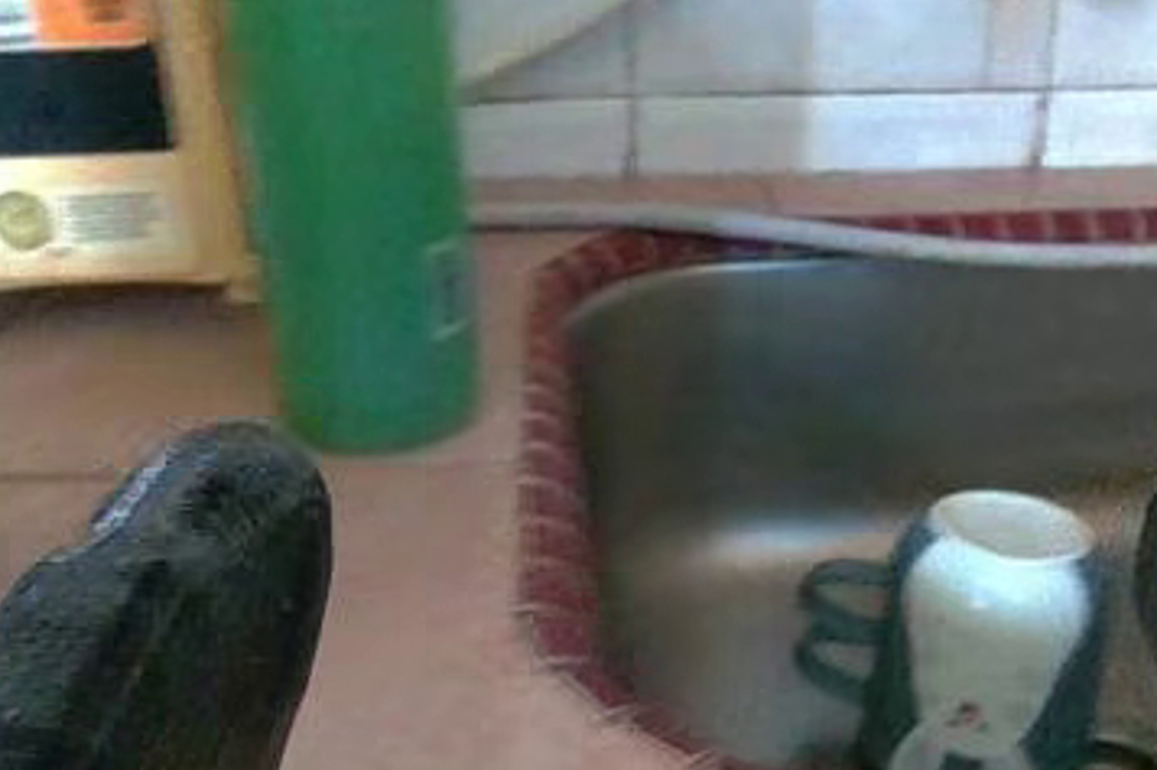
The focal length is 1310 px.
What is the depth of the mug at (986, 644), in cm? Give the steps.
Physical span ≈ 10.8 cm
Endpoints: (797, 644), (1100, 644)
Span in the image = 1100 − 797 = 303 px
Distance from the camera = focal length × physical span / span in the image = 1310 × 10.8 / 303 = 46.7 cm
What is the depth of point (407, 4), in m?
0.311
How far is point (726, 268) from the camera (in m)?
0.523
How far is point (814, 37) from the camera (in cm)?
57.4
